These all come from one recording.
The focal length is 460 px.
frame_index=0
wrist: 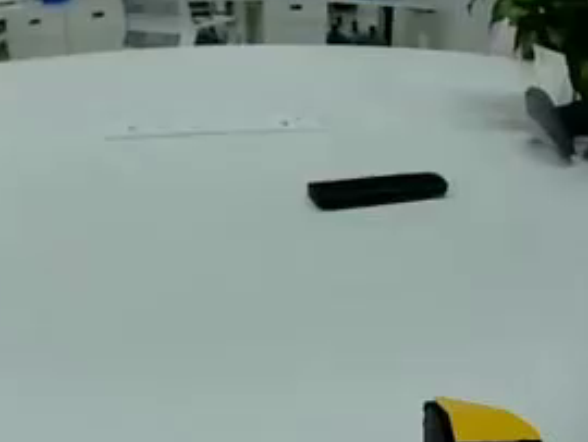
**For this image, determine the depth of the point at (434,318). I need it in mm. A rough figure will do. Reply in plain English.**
313 mm.

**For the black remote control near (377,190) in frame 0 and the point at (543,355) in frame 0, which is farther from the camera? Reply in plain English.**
The black remote control near (377,190) in frame 0 is farther.

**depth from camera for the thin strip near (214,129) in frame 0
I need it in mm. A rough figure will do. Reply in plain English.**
585 mm or so.

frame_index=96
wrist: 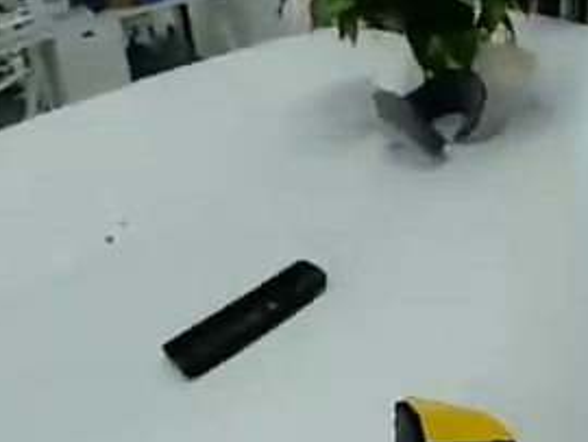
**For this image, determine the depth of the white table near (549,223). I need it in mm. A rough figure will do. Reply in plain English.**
That's 440 mm.

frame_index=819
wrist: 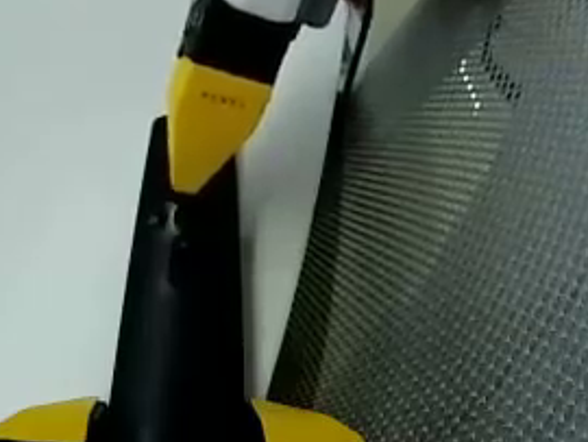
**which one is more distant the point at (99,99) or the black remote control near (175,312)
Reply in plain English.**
The farther one is the point at (99,99).

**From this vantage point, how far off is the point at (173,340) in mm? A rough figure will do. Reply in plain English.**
That's 124 mm.

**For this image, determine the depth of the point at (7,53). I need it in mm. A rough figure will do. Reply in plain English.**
Around 244 mm.

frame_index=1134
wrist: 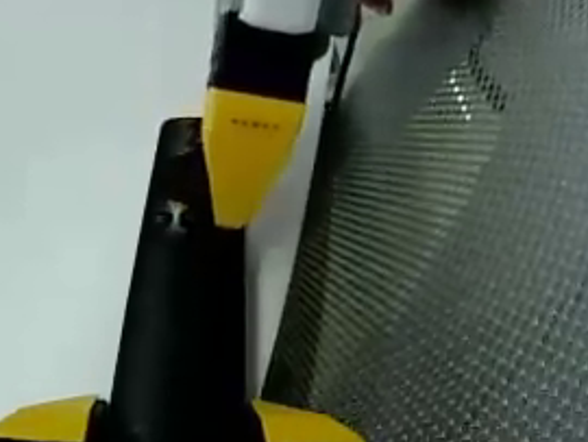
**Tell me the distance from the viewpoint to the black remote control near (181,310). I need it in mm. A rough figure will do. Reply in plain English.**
About 130 mm.

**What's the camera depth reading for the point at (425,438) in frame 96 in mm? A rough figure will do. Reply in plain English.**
It's 89 mm away.

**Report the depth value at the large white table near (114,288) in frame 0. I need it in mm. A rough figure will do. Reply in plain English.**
311 mm from the camera.

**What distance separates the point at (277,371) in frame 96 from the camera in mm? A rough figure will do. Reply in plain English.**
I'd estimate 330 mm.

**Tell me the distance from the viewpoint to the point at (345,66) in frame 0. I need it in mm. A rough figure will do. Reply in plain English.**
About 943 mm.

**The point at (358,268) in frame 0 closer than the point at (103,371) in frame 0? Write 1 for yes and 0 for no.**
0

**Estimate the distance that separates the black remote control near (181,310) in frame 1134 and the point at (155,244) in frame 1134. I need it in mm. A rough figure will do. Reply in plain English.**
Estimated: 27 mm.

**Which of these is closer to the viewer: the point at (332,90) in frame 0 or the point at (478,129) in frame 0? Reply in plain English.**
The point at (478,129) in frame 0 is in front.

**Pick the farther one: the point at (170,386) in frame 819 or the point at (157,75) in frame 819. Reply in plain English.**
The farther one is the point at (157,75) in frame 819.

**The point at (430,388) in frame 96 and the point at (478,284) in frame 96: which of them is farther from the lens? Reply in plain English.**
The point at (478,284) in frame 96 lies farther out.

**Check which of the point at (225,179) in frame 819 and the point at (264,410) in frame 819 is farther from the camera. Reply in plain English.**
That would be the point at (225,179) in frame 819.

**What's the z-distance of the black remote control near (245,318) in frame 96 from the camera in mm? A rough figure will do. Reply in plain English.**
362 mm, roughly.

